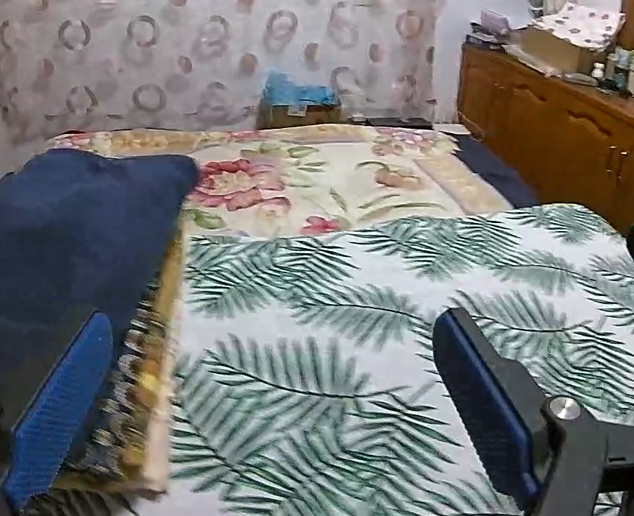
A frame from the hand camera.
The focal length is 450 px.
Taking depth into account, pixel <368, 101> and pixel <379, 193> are 1.2 meters apart.
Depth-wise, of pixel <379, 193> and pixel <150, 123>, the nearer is pixel <379, 193>.
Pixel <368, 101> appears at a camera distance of 2.1 meters.
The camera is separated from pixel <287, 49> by 1.9 meters.
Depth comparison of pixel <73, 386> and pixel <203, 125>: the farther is pixel <203, 125>.
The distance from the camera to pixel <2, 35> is 1.5 meters.
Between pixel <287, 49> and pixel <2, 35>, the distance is 1.4 meters.
